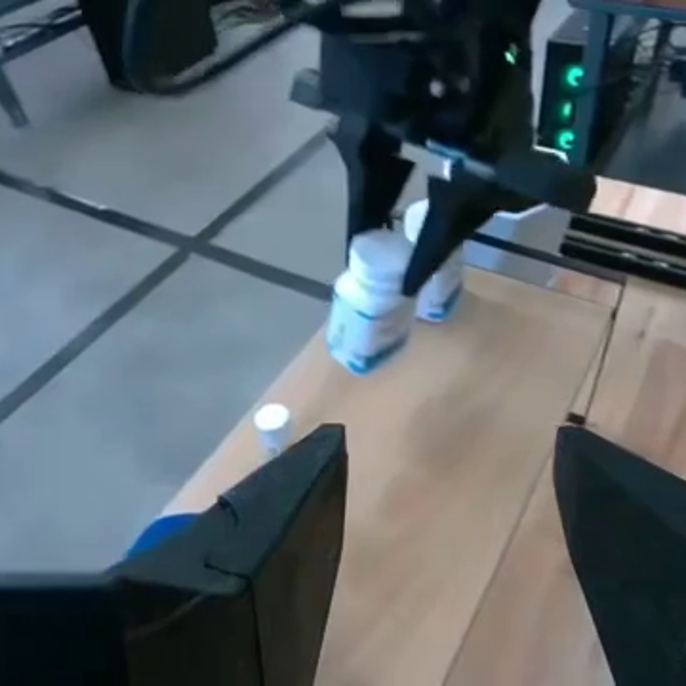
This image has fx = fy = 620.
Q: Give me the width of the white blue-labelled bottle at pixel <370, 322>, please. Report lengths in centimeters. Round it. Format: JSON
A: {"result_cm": 5}
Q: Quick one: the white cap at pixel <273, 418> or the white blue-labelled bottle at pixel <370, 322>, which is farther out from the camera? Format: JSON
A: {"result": "white blue-labelled bottle"}
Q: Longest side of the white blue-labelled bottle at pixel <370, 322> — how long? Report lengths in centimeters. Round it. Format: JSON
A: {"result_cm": 10}
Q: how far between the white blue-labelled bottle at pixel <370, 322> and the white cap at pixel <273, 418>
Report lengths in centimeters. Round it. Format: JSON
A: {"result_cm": 10}
